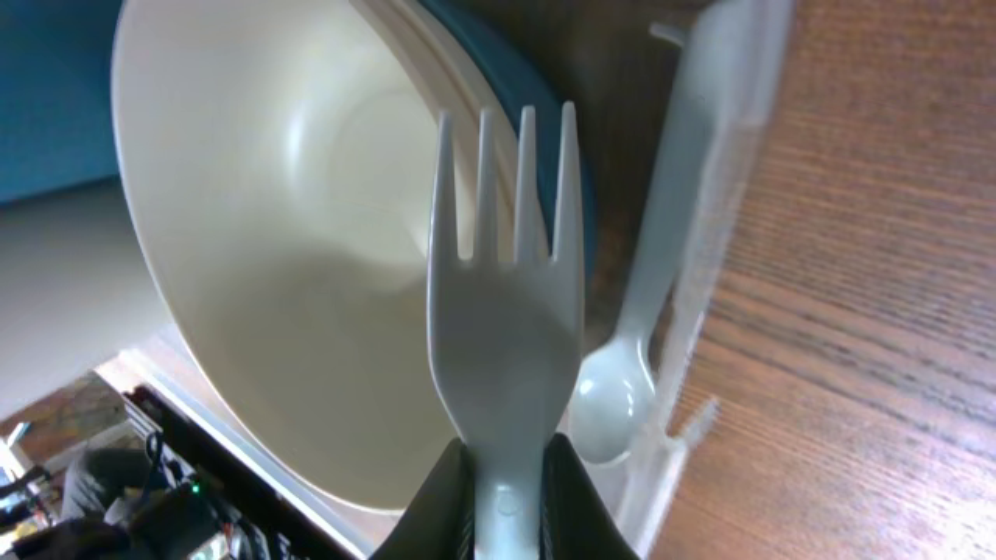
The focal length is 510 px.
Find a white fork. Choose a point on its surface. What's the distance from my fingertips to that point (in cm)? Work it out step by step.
Where the fingertips would meet: pixel (492, 463), depth ~ 9.5 cm
White fork: pixel (506, 308), depth ~ 8.5 cm
Ahead = object depth - fingertip depth = 8.5 - 9.5 = -1.0 cm
Right of the fingertips ~ 0.2 cm
Down from the fingertips ~ -3.0 cm
Distance = sqrt(ahead**2 + right**2 + down**2) = sqrt((-1.0)**2 + 0.2**2 + (-3.0)**2) = 3.2 cm
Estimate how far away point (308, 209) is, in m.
0.22
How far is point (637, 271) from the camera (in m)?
0.18
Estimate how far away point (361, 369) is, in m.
0.20
